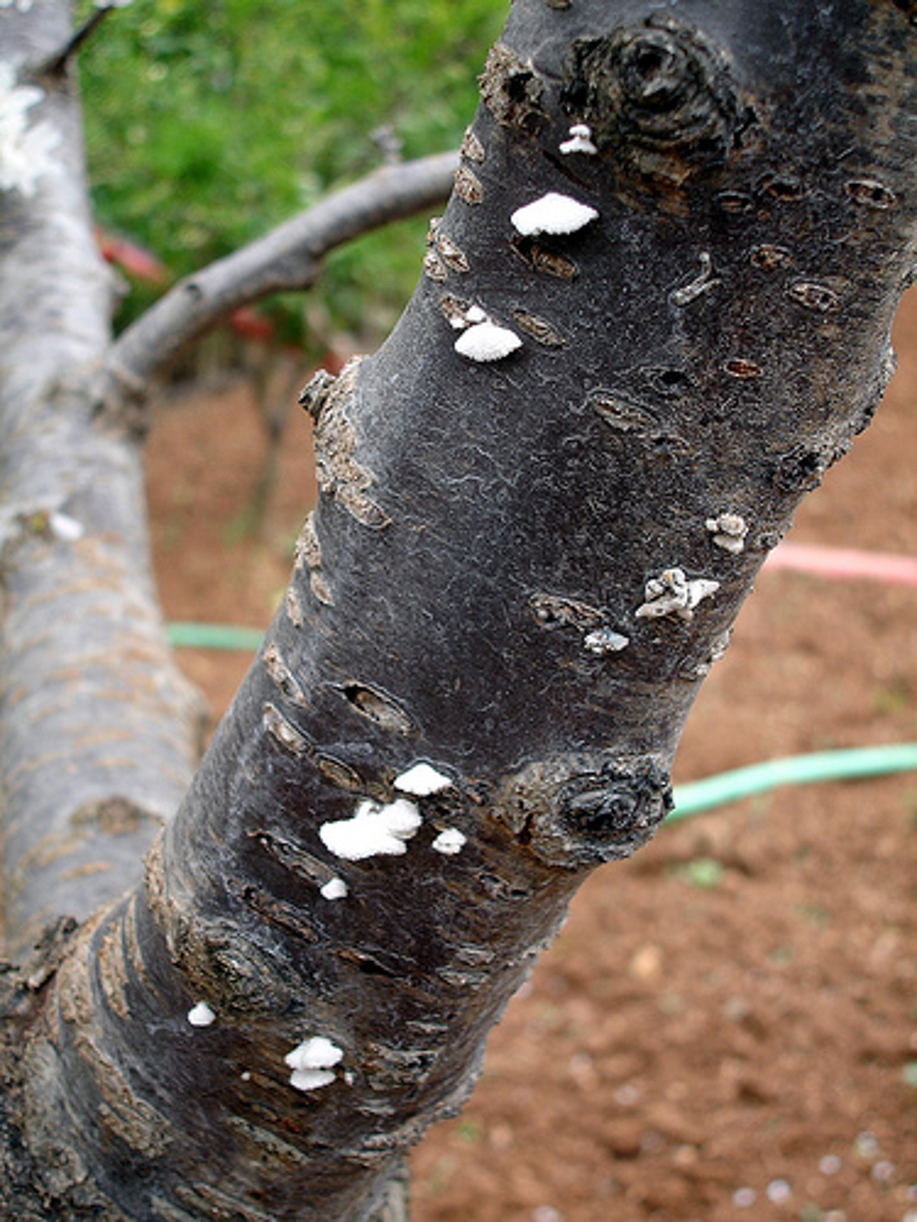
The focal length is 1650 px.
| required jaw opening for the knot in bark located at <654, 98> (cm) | 4.3 |
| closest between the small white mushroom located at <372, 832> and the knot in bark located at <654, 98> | knot in bark |
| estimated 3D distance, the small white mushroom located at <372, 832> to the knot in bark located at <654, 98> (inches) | 8.0 |
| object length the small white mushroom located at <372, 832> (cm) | 2.7 |
